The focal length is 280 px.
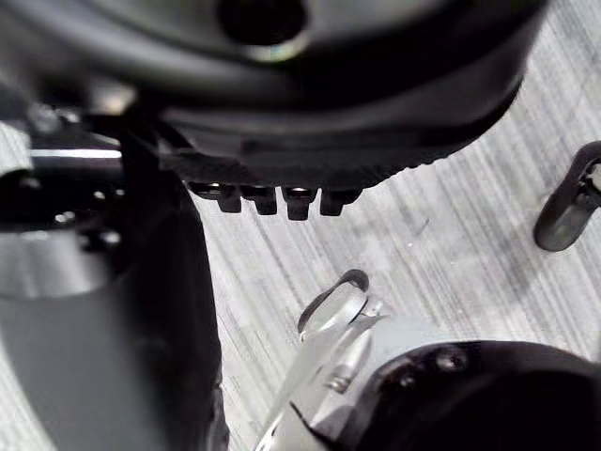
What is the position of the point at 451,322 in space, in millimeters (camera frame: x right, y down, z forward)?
(286, 184, 556)

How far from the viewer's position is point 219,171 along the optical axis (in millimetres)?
67

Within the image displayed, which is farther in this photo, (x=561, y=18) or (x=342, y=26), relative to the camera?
(x=561, y=18)

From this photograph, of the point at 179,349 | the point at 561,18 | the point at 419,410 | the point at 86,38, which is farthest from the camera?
the point at 561,18

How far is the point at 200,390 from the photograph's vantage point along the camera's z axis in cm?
6.8

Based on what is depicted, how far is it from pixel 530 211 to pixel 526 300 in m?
0.172

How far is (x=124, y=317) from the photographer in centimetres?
4.8

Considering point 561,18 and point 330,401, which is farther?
point 561,18

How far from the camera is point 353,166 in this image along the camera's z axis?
0.068 m

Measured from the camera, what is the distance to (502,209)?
53.0 centimetres

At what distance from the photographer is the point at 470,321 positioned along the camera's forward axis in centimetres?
55.5

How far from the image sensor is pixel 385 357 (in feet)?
0.439

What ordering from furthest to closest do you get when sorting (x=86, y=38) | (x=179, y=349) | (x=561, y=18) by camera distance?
(x=561, y=18) → (x=179, y=349) → (x=86, y=38)

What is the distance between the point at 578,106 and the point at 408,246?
0.389 meters

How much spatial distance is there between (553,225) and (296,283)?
0.480 meters

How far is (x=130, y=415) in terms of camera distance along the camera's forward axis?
0.179ft

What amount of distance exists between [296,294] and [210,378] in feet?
1.662

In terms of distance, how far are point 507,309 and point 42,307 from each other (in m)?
0.686

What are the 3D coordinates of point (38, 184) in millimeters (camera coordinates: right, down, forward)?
(-44, -7, 46)

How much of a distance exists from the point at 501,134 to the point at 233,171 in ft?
1.964

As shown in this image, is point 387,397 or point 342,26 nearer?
point 342,26

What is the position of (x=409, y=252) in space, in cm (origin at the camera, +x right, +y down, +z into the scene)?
(20.1, 4.5, 54.5)

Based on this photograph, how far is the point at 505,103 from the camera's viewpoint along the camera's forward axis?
61mm
